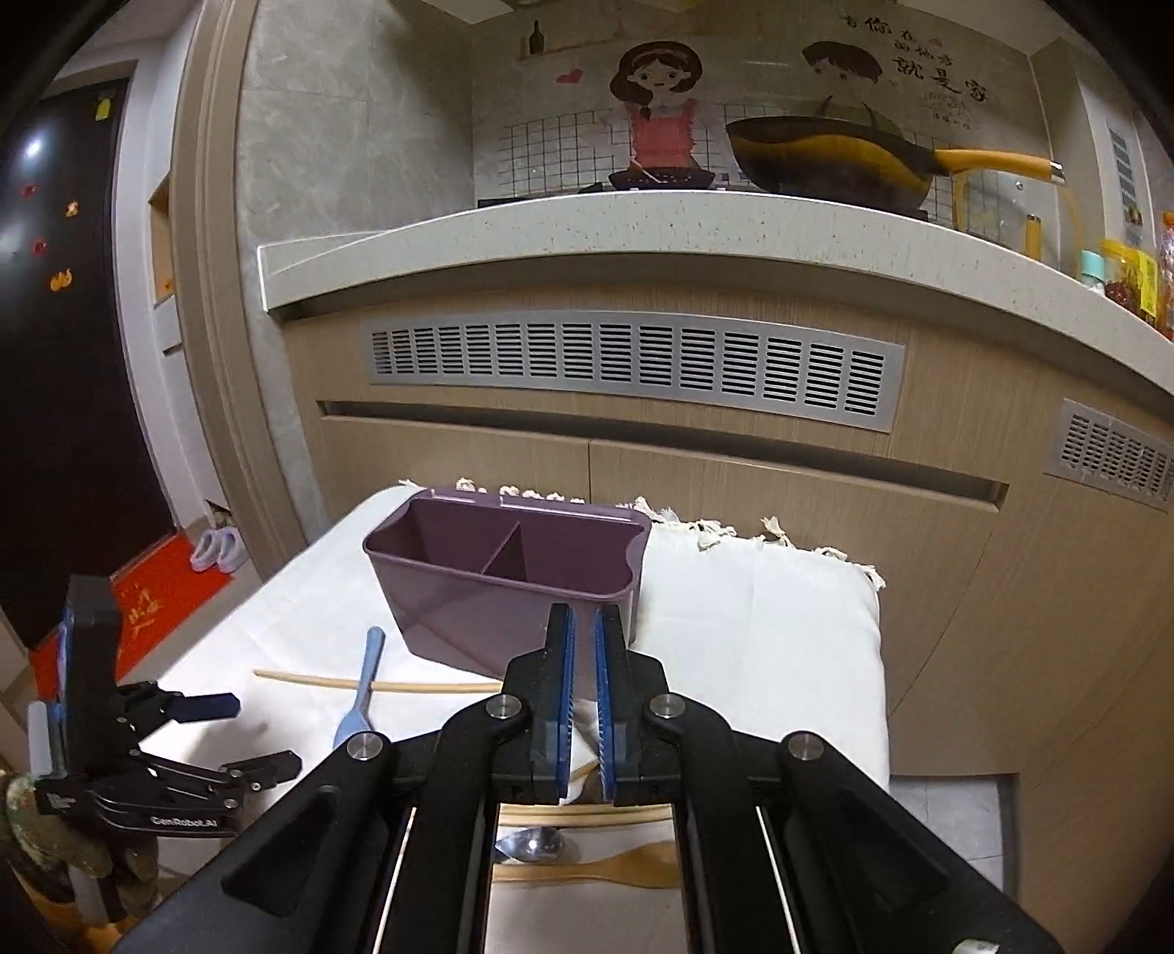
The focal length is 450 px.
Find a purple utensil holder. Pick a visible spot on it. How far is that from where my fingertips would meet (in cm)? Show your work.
Where the fingertips would meet: at (587, 622), depth ≈ 12.9 cm
Purple utensil holder: at (454, 604), depth ≈ 27.8 cm
Ahead = object depth − fingertip depth = 27.8 − 12.9 = 14.9 cm
Right of the fingertips ≈ -8.5 cm
Down from the fingertips ≈ 3.2 cm
Distance = √(ahead² + right² + down²) = √(14.9² + (-8.5)² + 3.2²) = 17.4 cm
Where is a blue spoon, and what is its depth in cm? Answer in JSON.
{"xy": [356, 720], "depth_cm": 25.8}
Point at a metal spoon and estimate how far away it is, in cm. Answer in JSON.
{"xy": [536, 846], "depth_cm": 19.8}
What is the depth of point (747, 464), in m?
0.40
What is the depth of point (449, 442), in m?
0.53
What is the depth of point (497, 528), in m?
0.34
